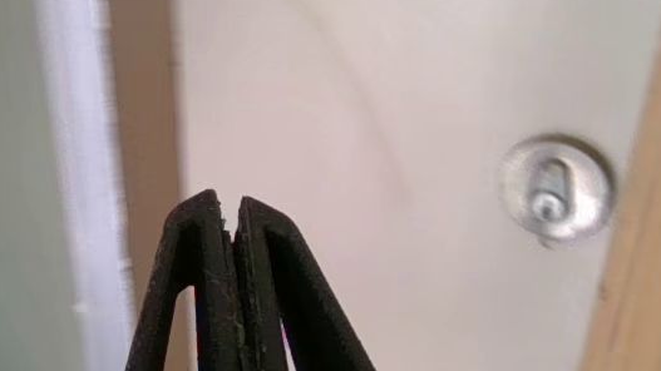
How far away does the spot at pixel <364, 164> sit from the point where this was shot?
44.4 cm

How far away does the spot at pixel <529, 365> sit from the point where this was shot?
43.4 cm

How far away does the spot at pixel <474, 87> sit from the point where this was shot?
39.6 cm

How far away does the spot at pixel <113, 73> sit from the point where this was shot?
18.5 cm

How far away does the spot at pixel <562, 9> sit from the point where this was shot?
36.6 cm

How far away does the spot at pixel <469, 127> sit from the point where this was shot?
40.5 cm

